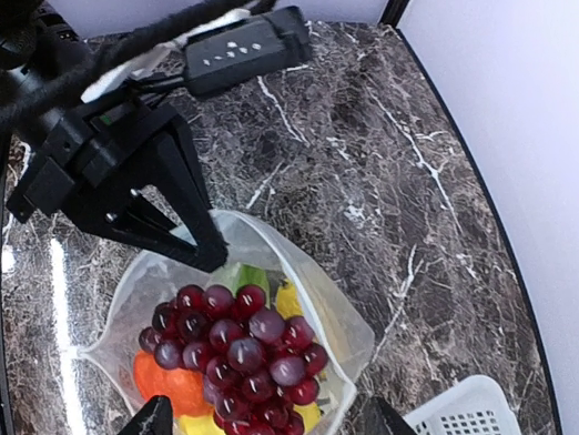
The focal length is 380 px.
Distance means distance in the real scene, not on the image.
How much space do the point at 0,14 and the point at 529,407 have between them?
66.9 centimetres

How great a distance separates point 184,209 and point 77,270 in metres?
0.299

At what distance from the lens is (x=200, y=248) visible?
19.1 centimetres

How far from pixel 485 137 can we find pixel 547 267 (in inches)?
9.43

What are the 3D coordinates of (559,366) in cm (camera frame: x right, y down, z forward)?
(42.4, 22.8, 45.9)

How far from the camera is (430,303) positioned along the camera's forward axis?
1.530ft

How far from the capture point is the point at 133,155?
0.500ft

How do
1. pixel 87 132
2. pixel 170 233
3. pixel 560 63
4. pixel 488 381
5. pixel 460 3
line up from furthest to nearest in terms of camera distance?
pixel 460 3 → pixel 560 63 → pixel 488 381 → pixel 170 233 → pixel 87 132

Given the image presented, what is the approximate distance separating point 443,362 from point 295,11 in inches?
17.53

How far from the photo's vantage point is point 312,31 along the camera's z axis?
64.3 cm

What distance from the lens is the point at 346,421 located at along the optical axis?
384 millimetres

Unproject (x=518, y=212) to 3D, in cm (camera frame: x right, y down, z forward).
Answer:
(36.7, -0.9, 53.4)

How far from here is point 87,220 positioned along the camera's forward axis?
16.8 cm

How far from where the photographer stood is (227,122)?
20.36 inches

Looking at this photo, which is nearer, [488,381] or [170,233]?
[170,233]

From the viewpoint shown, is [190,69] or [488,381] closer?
[190,69]

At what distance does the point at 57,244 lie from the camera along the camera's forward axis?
396 millimetres

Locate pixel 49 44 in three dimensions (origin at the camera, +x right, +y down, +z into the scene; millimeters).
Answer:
(-108, -79, 136)

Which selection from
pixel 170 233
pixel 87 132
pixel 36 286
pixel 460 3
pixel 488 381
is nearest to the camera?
pixel 87 132

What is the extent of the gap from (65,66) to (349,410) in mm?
416

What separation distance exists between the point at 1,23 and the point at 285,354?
216 mm

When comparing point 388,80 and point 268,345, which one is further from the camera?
point 388,80

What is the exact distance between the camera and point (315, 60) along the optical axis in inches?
23.97
